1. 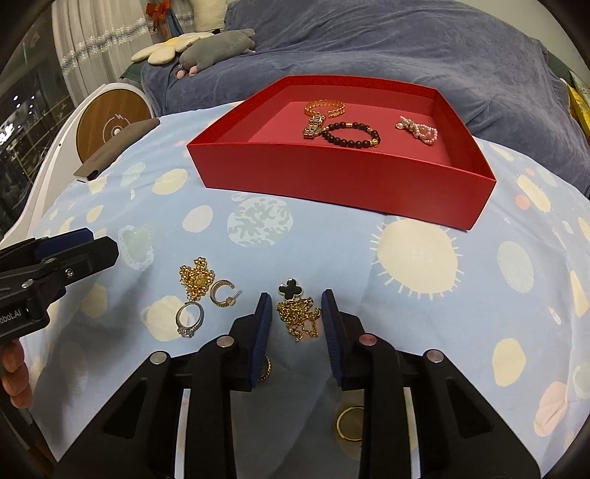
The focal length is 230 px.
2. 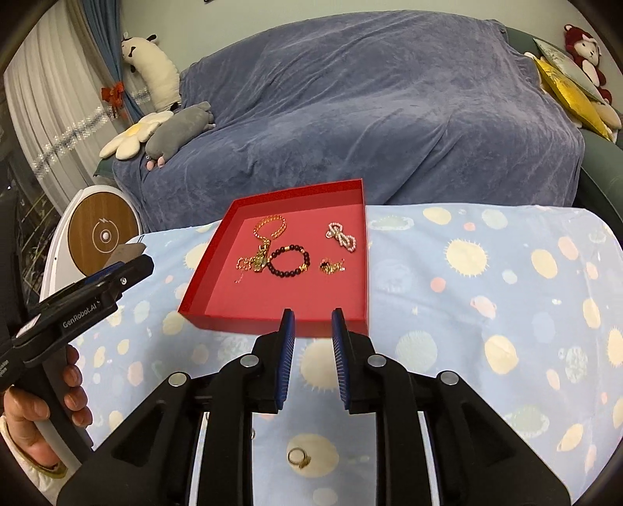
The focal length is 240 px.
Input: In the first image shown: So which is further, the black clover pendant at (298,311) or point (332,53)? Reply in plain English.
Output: Between the black clover pendant at (298,311) and point (332,53), the object deeper in the scene is point (332,53).
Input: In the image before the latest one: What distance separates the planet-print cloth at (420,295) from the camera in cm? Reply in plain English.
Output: Seen from the camera, the planet-print cloth at (420,295) lies at a depth of 11.9 cm.
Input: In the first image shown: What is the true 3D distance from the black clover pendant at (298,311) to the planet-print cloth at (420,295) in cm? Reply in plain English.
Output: Between the black clover pendant at (298,311) and the planet-print cloth at (420,295), the distance is 7.4 cm.
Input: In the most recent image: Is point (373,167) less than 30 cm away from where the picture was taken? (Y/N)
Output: N
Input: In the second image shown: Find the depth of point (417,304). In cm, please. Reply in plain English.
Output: The picture puts point (417,304) at a depth of 25.5 cm.
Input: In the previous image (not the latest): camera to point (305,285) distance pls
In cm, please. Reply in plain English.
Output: Looking through the camera, point (305,285) is about 13.3 cm away.
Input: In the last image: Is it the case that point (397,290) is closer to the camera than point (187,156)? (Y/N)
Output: Y
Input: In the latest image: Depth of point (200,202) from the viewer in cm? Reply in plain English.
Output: The camera is separated from point (200,202) by 95.8 cm.
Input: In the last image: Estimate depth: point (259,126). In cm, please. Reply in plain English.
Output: The estimated depth of point (259,126) from the camera is 90.9 cm.
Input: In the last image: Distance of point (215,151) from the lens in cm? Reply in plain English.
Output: The range from the camera to point (215,151) is 84.9 cm.
